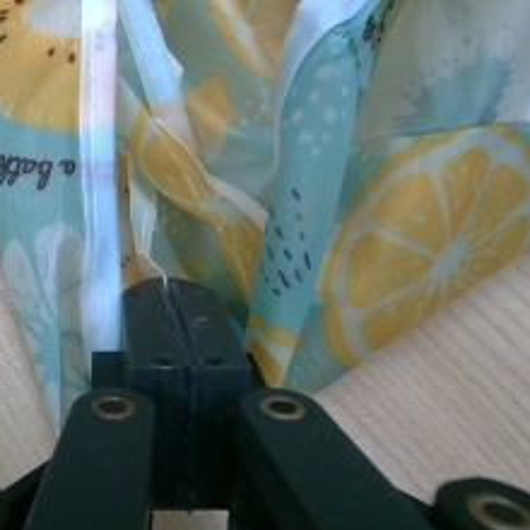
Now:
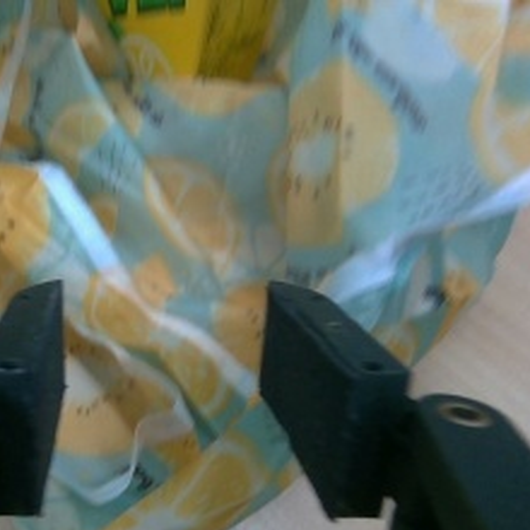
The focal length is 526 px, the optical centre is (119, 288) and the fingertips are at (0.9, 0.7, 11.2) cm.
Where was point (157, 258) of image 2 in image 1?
[217, 82]
